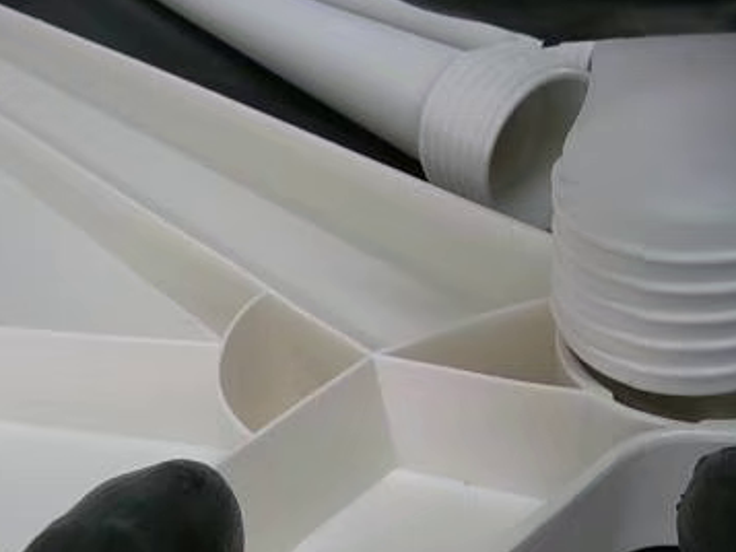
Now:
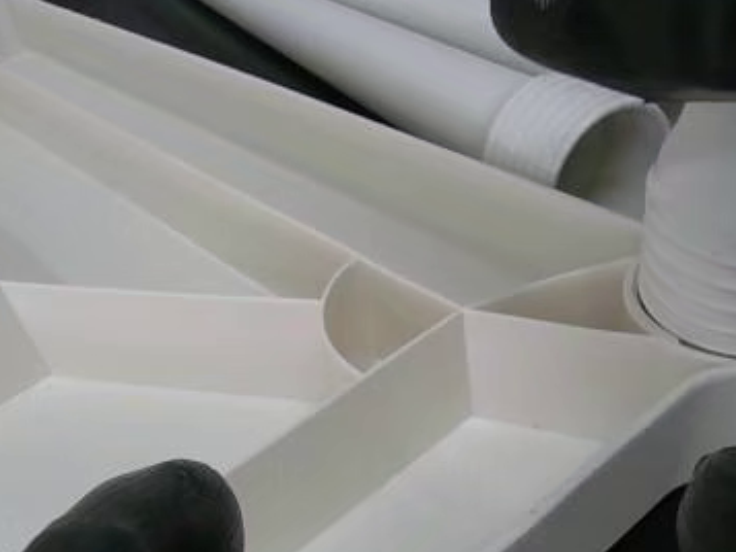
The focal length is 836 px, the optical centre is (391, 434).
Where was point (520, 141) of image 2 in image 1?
[449, 130]
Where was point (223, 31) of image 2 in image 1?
[167, 22]
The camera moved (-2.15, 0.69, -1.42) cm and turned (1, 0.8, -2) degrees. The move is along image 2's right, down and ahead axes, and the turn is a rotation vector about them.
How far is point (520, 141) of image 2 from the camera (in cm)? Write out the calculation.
Same point in image 1: (449, 130)
Lens distortion: small
Without the rotation = (449, 130) rotated by (-1, -0.8, 2) degrees = (447, 149)
Disparity in x = 447 - 520 = -73 px
Pixels from centre = 447 - 391 = 56 px
Depth = (focal length · move right - pixels from centre · move ahead) / disparity = (836 · (-2.15) - 56 · (-1.42)) / (-73) = (-1797.4 - (-79.52)) / (-73) = -1717.88 / (-73) = 23.5 cm
